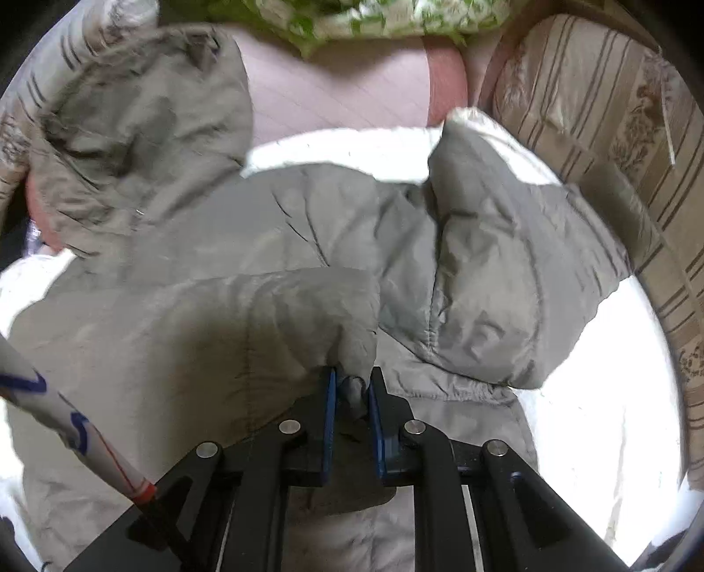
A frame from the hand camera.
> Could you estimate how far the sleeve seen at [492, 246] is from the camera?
about 5.7 inches
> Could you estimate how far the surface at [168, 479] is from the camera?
about 1.9 inches
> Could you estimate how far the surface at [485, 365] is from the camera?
about 5.2 inches
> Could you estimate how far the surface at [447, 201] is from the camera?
about 6.4 inches
